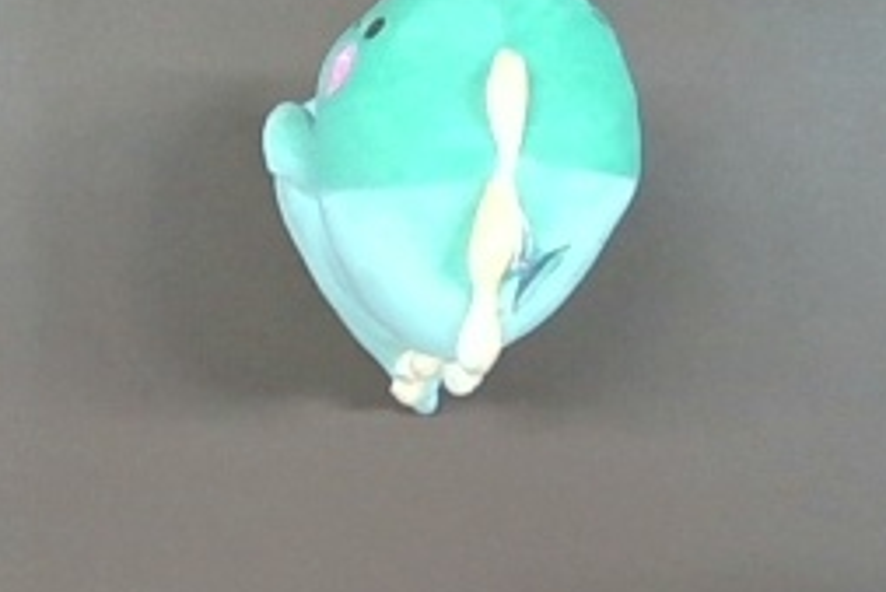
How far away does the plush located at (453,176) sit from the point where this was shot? I'd say 0.398 meters.
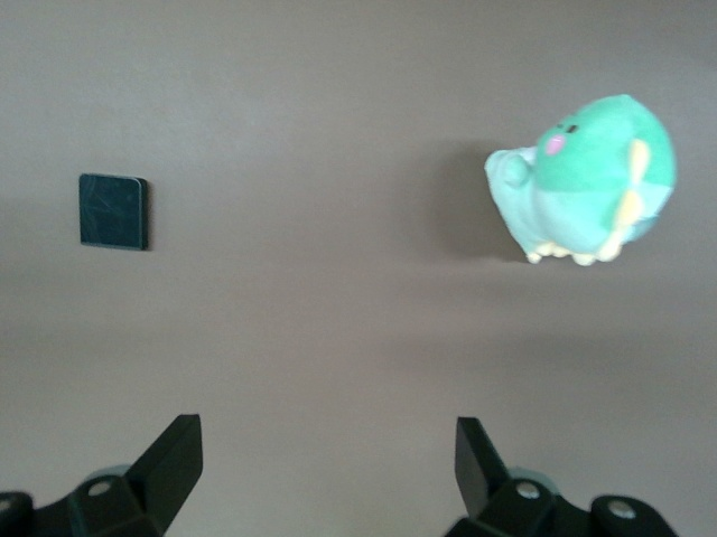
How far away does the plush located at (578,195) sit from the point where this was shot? I'd say 0.342 meters.
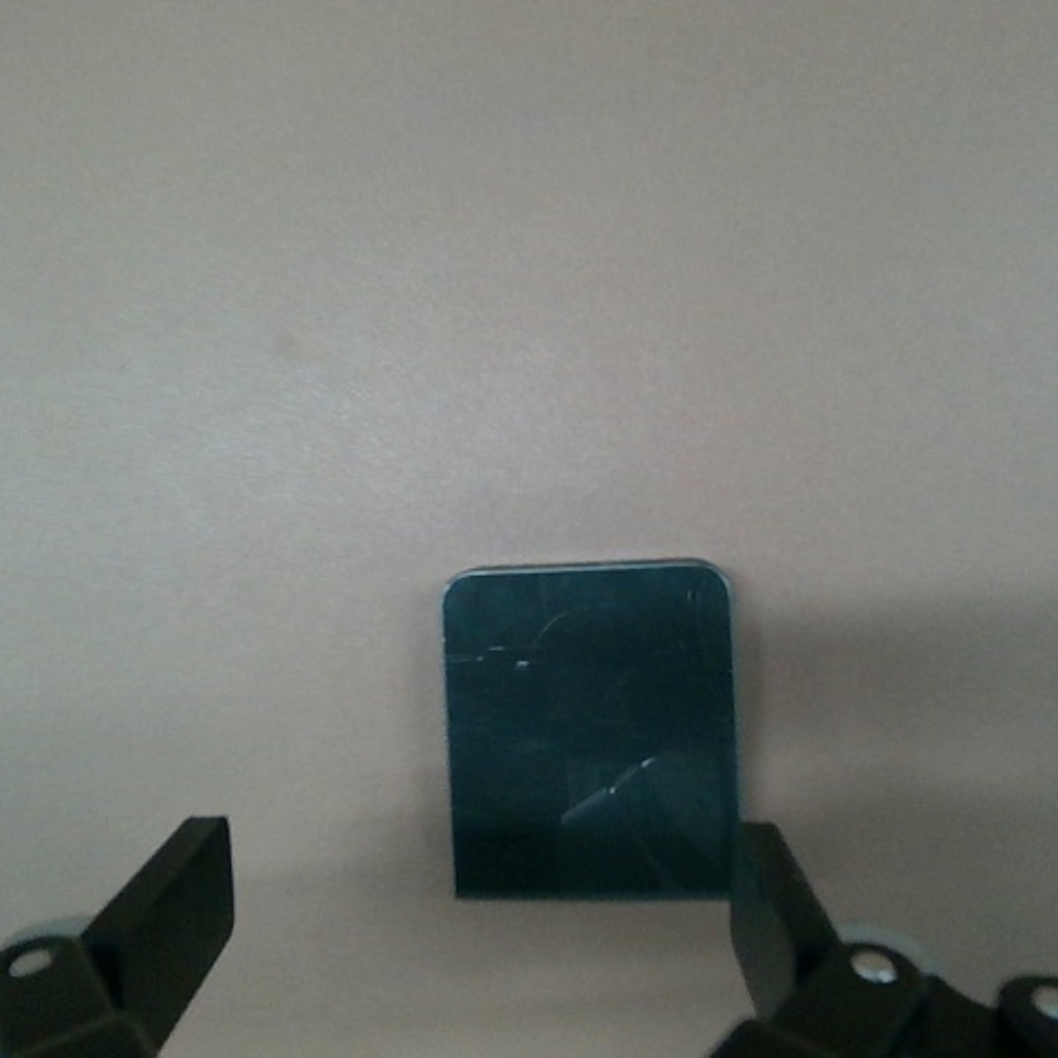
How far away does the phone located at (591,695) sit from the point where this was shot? I'd say 0.210 meters.
